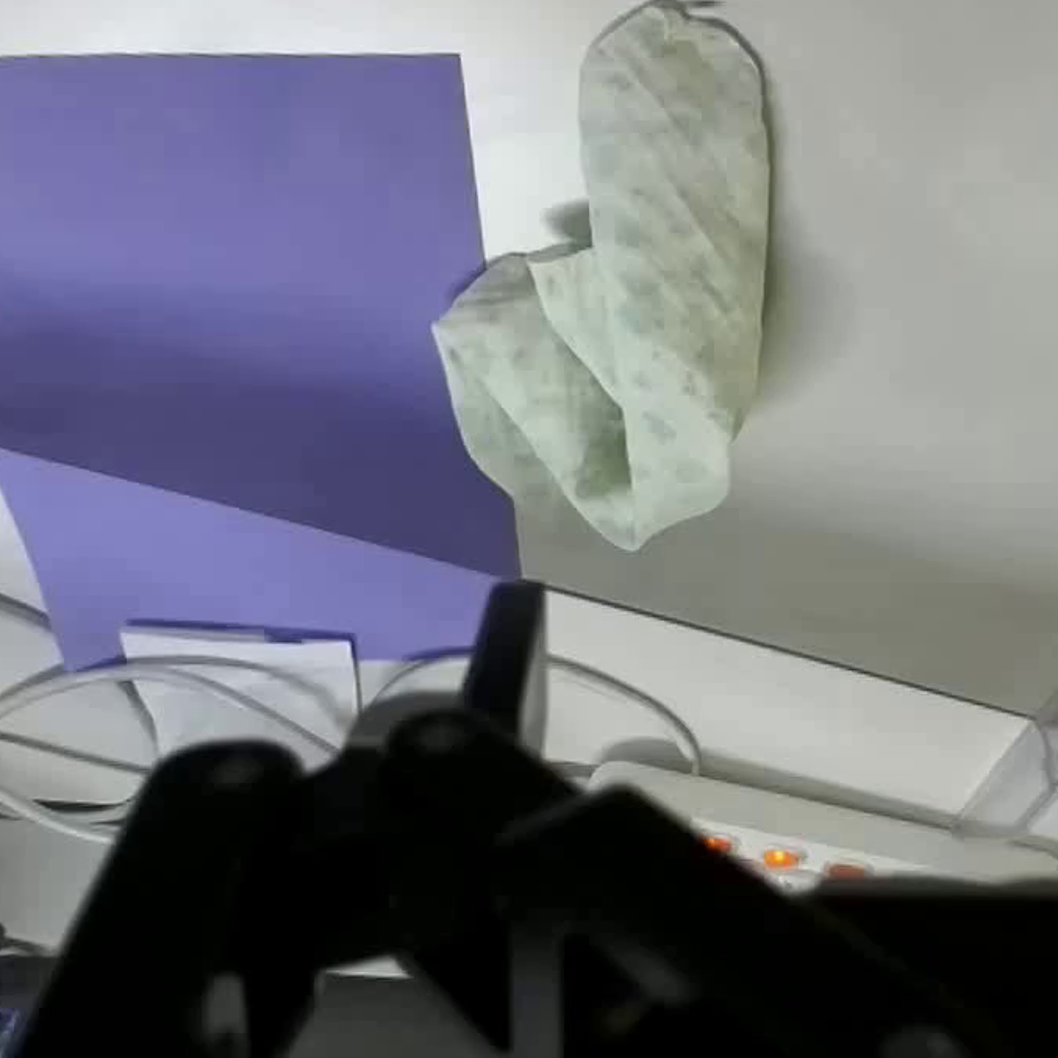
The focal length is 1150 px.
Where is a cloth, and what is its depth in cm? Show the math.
Position in the image: (600, 333)
Edge pixels: (523, 511), (762, 82)
Span in pixels = √((762 - 523)² + (511 - 82)²) = 491 px
Real span ≈ 21.6 cm
Depth = focal length · real span / span in pixels = 1150 · 21.6 / 491 = 50.6 cm
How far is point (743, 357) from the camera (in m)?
0.461
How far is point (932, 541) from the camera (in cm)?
59.0
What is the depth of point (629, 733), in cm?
67.1
